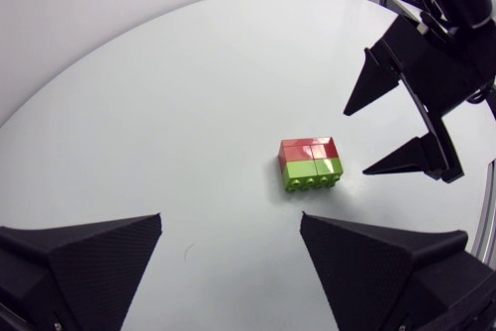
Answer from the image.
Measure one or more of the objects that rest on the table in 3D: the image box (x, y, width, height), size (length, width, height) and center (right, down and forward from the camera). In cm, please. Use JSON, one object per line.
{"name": "red and green toy brick", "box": [278, 138, 66, 53], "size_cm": [6.8, 5.2, 3.1], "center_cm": [6.8, 0.2, 25.1]}

